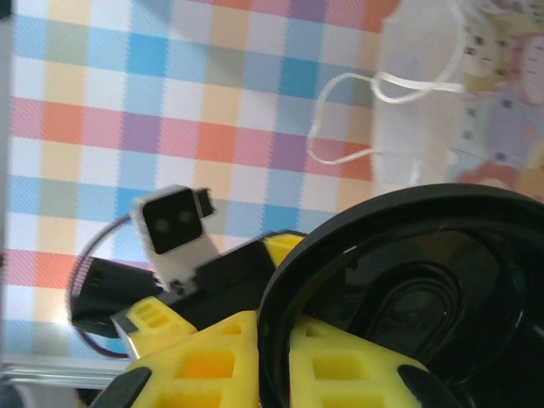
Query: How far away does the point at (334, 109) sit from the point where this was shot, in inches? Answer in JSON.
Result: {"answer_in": 31.4}
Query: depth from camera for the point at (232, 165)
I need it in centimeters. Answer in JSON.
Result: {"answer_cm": 79.4}
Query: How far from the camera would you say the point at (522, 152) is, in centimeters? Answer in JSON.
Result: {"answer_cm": 23.2}
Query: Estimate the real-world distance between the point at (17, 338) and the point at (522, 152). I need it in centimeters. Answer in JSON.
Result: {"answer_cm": 104.1}
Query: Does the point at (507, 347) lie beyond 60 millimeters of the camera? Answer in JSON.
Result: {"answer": true}
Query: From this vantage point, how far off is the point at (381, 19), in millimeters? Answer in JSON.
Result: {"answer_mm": 784}
